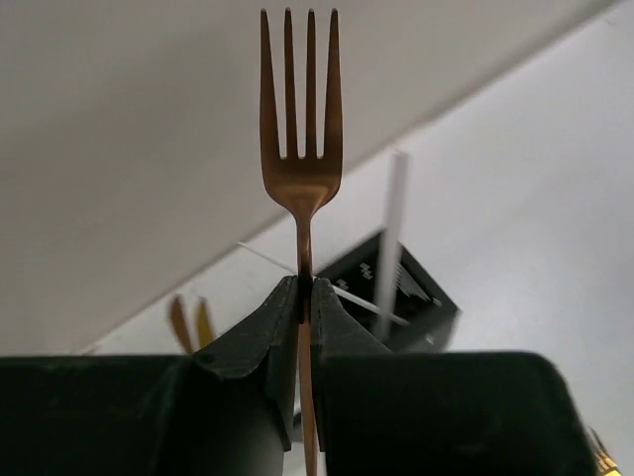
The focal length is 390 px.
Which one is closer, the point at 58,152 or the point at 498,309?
the point at 58,152

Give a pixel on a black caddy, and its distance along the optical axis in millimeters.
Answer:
(397,297), 378 millimeters

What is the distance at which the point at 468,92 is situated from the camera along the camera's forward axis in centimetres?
59.9

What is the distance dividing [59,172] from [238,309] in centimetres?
26.1

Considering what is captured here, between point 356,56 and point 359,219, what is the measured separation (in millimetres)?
207

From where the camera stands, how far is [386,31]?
16.86 inches

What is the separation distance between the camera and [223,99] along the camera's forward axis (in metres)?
0.378

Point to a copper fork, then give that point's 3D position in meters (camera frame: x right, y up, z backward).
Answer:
(302, 180), at (-0.006, 0.021, -0.128)

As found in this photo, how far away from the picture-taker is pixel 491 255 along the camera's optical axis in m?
0.475

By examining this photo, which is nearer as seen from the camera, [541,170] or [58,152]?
[58,152]

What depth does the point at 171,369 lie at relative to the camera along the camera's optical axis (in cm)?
3.4

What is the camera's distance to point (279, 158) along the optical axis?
128mm

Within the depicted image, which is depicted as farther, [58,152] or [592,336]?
[592,336]

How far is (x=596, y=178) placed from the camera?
1.615ft

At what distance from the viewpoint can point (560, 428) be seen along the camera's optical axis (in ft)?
0.099

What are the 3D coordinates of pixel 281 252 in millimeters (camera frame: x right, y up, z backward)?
(-53, -12, -540)

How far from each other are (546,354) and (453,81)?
39.0cm

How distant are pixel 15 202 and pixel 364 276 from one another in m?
0.324

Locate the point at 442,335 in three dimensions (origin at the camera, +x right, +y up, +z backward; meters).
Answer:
(0.114, -0.086, -0.361)
